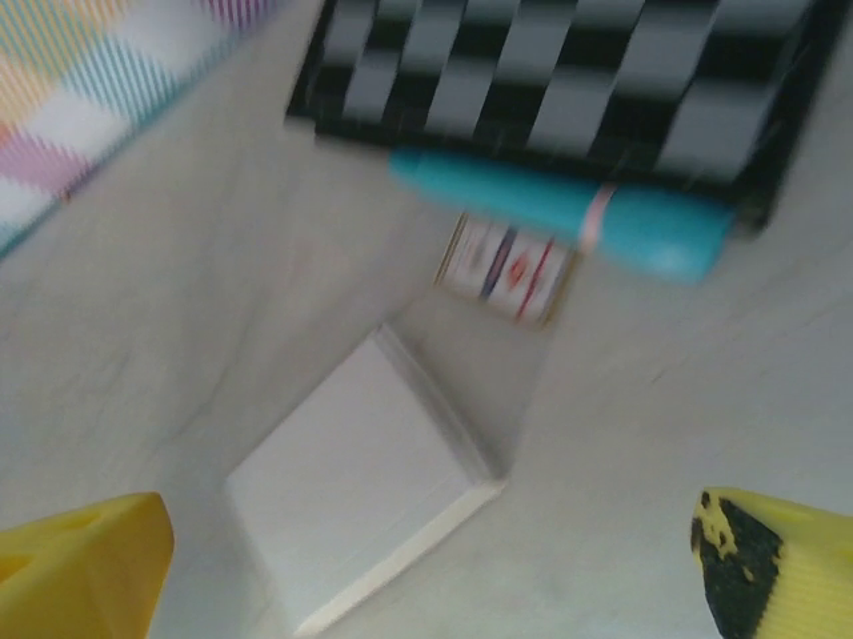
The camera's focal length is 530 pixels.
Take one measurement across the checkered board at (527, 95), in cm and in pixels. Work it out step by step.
Actual size ≈ 34.1 cm
Edge pixels: (293, 95), (785, 95)
Apparent size = 785 - 293 = 492 px
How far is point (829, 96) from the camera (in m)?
0.287
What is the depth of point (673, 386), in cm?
30.7
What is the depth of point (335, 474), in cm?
38.3
